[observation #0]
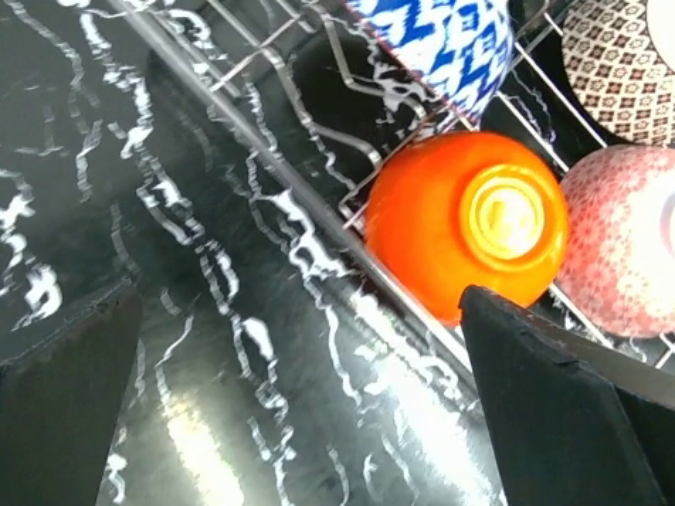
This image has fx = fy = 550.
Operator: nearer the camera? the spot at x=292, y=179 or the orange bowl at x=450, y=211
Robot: I'd say the orange bowl at x=450, y=211.
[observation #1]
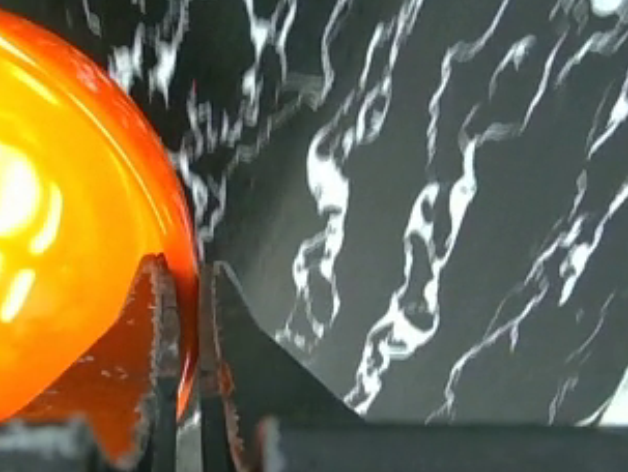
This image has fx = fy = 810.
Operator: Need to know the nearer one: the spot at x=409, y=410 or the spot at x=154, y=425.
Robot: The spot at x=154, y=425 is in front.
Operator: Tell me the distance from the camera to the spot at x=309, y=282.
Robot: Somewhere near 0.368 meters.
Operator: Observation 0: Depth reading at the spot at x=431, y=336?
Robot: 0.347 meters.
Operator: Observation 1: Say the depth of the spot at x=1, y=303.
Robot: Roughly 0.181 meters from the viewpoint.
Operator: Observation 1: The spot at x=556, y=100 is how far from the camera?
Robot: That's 0.381 meters.
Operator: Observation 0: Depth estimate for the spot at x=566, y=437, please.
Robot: That's 0.096 meters.
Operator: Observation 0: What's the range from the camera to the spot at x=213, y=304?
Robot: Somewhere near 0.325 meters.
